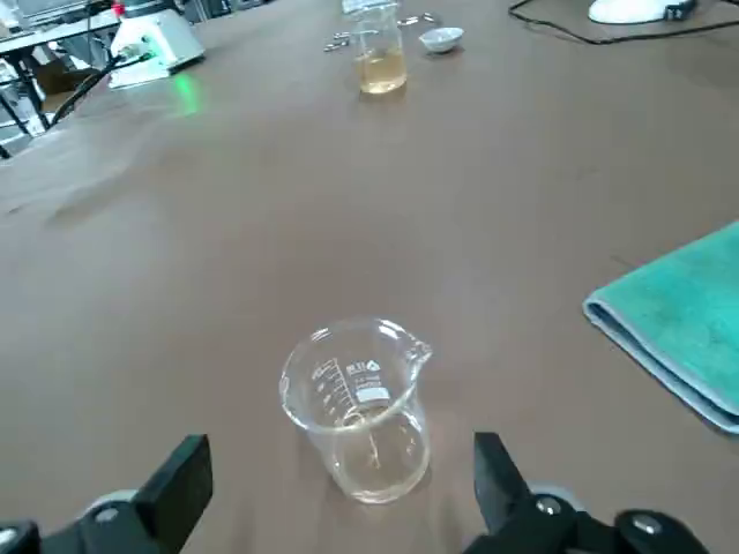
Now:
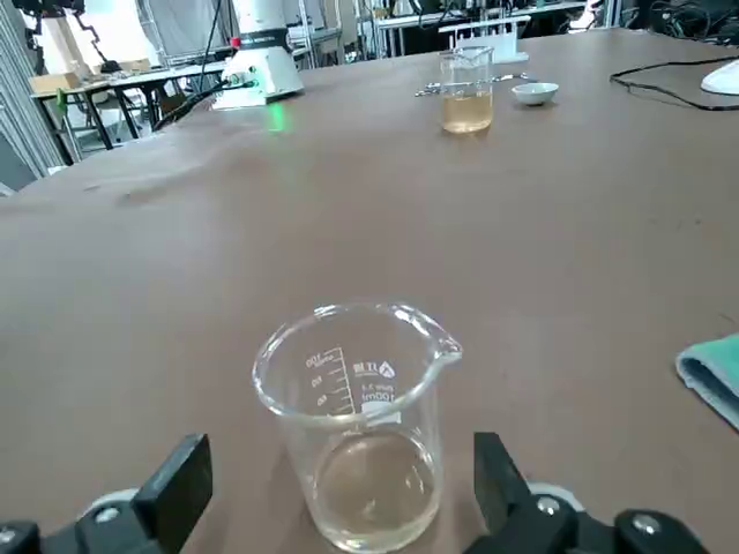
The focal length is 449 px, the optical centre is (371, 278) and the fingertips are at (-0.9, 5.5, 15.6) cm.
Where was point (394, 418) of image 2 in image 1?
[382, 395]
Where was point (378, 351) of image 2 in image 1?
[364, 354]
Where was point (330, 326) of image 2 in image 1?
[325, 344]
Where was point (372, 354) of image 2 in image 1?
[360, 357]
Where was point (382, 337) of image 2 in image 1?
[366, 344]
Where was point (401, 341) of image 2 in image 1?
[380, 345]
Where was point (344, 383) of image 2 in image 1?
[341, 382]
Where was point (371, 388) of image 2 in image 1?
[362, 380]
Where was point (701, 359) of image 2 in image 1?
[600, 303]
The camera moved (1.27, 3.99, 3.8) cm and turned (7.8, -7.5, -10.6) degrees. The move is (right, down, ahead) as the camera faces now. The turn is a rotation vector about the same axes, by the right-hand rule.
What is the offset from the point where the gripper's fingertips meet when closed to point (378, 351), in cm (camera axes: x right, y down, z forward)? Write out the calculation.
In image 1: (364, 354)
Lens distortion: small
With the camera's turn undone = (364, 354) rotated by (-7.8, 7.5, 10.6) degrees = (403, 422)
Shift in y = 422 − 351 = 71 px
Pixels from centre = 422 − 278 = 144 px
Depth = (focal length × move down − pixels from centre × move ahead) ÷ shift = (449 × 3.99 − 144 × 3.8) ÷ 71 = (1791.51 − 547.2) ÷ 71 = 1244.31 ÷ 71 = 17.5 cm
Right of the camera = (x − centre x) × depth ÷ focal length = (378 − 371) × 17.5 ÷ 449 = 0.3 cm
Down from the camera = (y − centre y) × depth ÷ focal length = (351 − 278) × 17.5 ÷ 449 = 2.8 cm
Offset = (right, down, depth) − fingertips = (0.3, 2.8, 17.5) − (-0.9, 5.5, 15.6) = (1.2, -2.7, 1.9) cm
If I closed now, would that point be between the fingertips? no
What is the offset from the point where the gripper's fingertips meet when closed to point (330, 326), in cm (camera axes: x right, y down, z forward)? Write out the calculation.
In image 1: (325, 344)
Lens distortion: small
With the camera's turn undone = (325, 344) rotated by (-7.8, 7.5, 10.6) degrees = (366, 403)
Shift in y = 403 − 326 = 77 px
Pixels from centre = 403 − 278 = 125 px
Depth = (focal length × move down − pixels from centre × move ahead) ÷ shift = (449 × 3.99 − 125 × 3.8) ÷ 77 = (1791.51 − 475) ÷ 77 = 1316.51 ÷ 77 = 17.1 cm
Right of the camera = (x − centre x) × depth ÷ focal length = (330 − 371) × 17.1 ÷ 449 = -1.6 cm
Down from the camera = (y − centre y) × depth ÷ focal length = (326 − 278) × 17.1 ÷ 449 = 1.8 cm
Offset = (right, down, depth) − fingertips = (-1.6, 1.8, 17.1) − (-0.9, 5.5, 15.6) = (-0.7, -3.7, 1.5) cm
If I closed now, would that point be between the fingertips? no
